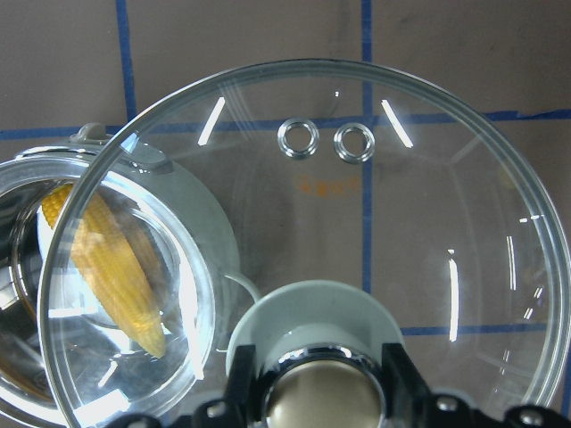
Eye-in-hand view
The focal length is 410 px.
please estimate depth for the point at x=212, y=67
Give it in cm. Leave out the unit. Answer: 42.2
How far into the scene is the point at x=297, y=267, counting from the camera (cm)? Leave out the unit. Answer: 43.9
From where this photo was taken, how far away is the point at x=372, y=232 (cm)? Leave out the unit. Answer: 44.0
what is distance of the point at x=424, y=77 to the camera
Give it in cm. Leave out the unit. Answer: 42.2
